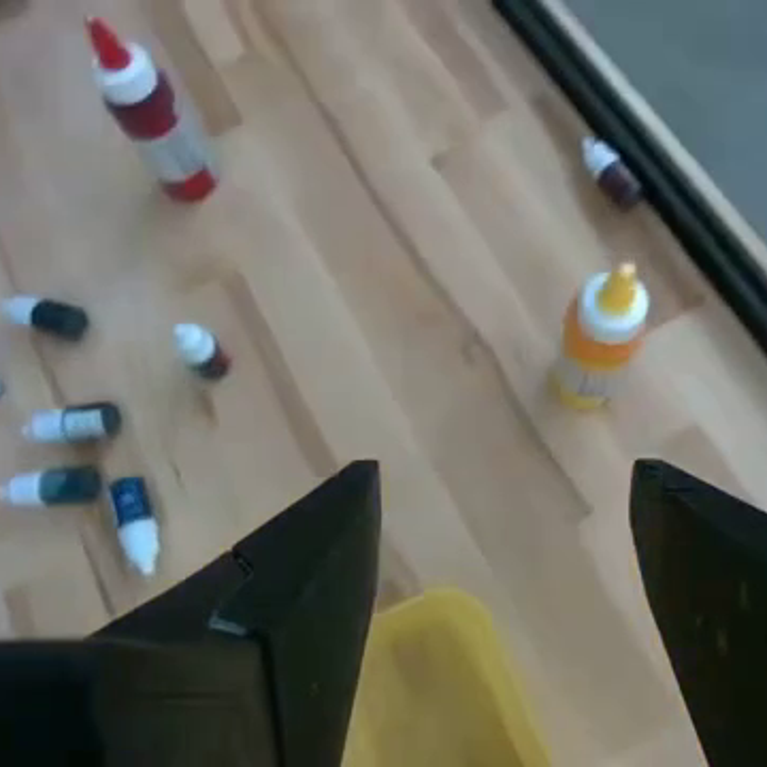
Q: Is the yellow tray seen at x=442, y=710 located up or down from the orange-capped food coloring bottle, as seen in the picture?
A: down
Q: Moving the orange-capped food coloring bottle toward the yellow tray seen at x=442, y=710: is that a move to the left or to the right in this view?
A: left
